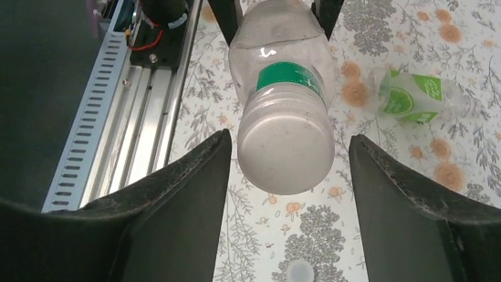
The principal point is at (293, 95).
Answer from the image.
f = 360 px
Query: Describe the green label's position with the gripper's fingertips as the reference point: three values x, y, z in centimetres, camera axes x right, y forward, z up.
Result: 16.5, 33.3, 1.7
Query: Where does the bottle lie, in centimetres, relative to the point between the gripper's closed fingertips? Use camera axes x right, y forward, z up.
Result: -0.4, -0.2, 1.8
